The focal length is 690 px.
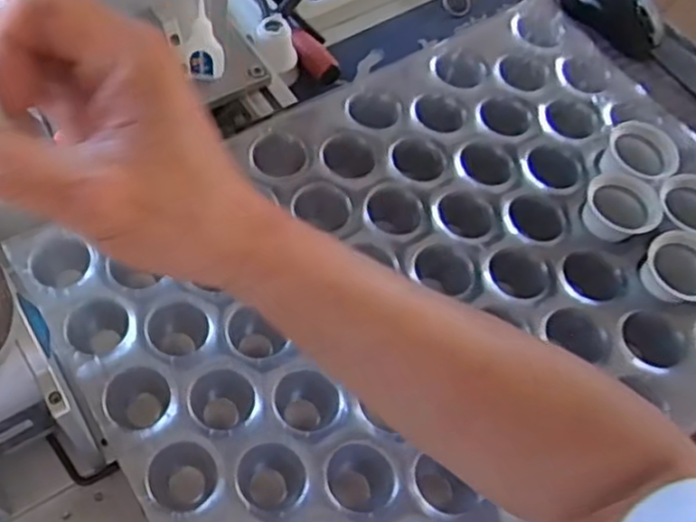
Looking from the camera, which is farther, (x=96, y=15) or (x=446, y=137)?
(x=446, y=137)

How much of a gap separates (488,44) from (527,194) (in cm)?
16.6

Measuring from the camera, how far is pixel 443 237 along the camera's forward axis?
1.839 ft

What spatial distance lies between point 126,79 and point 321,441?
11.95 inches

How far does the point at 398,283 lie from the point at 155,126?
12.6 centimetres

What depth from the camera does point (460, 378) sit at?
0.313m

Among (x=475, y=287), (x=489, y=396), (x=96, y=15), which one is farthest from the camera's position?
(x=475, y=287)

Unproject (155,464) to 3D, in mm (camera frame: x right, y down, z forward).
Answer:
(-125, 131, 431)

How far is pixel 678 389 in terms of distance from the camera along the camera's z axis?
1.755ft

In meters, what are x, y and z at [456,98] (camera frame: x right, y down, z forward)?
(0.089, -0.142, 0.637)

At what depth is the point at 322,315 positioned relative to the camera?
0.277 meters

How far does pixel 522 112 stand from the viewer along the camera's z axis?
0.647 metres

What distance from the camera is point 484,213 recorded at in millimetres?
587

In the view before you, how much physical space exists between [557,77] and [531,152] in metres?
0.096

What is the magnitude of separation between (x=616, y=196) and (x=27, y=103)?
494mm

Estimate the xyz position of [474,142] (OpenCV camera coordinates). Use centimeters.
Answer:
(10.3, -10.1, 62.2)

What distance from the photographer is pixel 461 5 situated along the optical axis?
2.468 feet

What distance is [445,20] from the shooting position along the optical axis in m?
0.750

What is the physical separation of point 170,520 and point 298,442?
0.096m

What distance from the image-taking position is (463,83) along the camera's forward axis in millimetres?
661

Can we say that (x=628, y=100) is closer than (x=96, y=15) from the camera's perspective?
No

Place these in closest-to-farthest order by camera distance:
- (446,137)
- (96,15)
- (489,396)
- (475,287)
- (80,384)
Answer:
(96,15) → (489,396) → (80,384) → (475,287) → (446,137)

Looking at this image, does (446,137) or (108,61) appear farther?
(446,137)
